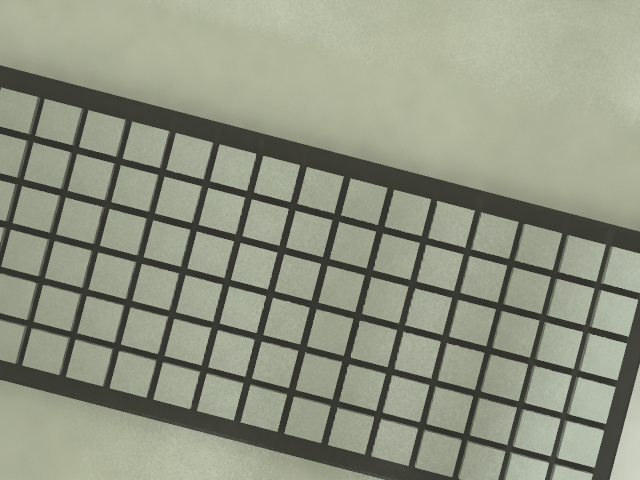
What's the camera's distance to the surface at x=407, y=332? Reply in plain English.
34.2cm from the camera.
please estimate depth for the surface at x=513, y=276
Reply in plain English.
Close to 33.9cm.
Compute the depth of the keyboard seen at x=306, y=295 in camera coordinates. Reply in plain English.
That's 33.9cm.
For this image, determine the depth of the surface at x=13, y=474. Reply in plain English.
Somewhere near 35.6cm.
The surface at x=23, y=54 closer than 24cm to the lens? Return a boolean.
false
depth of the surface at x=478, y=293
Reply in plain English.
I'd say 33.9cm.
Quick check: how far is the keyboard seen at x=306, y=295 from the surface at x=478, y=293? Reply in plain English.
About 7.2cm.
